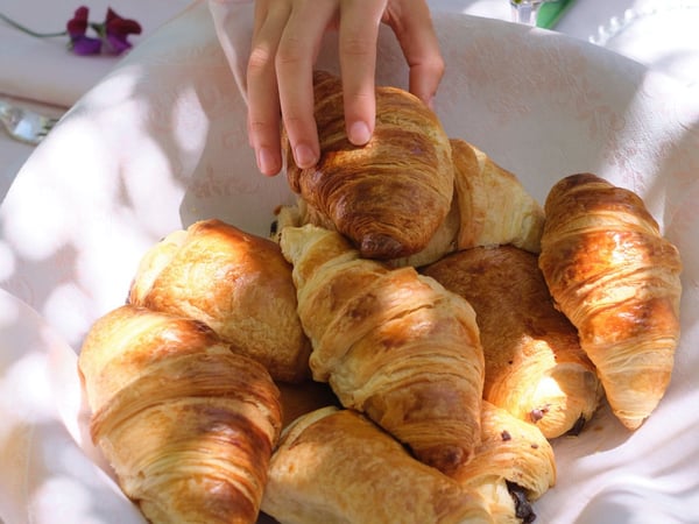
[request] How far are the baked pastry crust at pixel (614, 288) and the golden brown croissant at pixel (468, 211) from each other?
[reply] 8.1 centimeters
[request] How far from the camera would you say the baked pastry crust at pixel (614, 288) is?
[reply] 56.1 centimeters
[request] Calculate the distance from pixel (639, 49) to pixel (551, 394).
[reply] 37.2 centimeters
[request] Can you tell me whether pixel (639, 49) or pixel (551, 394) is closer to the camera?
[reply] Pixel (551, 394)
[request] Give me the depth of the golden brown croissant at pixel (468, 211).
[reply] 60.1 centimeters
[request] Pixel (515, 324) — depth?
[reply] 57.5 centimeters
[request] please estimate depth for pixel (532, 420)
[reply] 55.7 centimeters
[request] distance pixel (515, 324) and pixel (532, 420)
[reply] 4.6 centimeters
